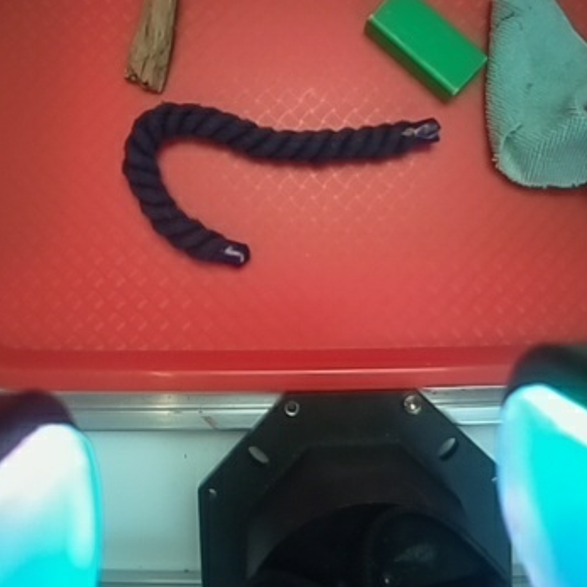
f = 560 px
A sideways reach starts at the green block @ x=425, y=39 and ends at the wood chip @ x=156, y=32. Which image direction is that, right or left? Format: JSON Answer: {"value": "left"}
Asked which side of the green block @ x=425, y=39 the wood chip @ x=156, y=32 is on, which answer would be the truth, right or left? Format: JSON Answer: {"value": "left"}
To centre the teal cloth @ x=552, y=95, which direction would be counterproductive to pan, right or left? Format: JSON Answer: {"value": "left"}
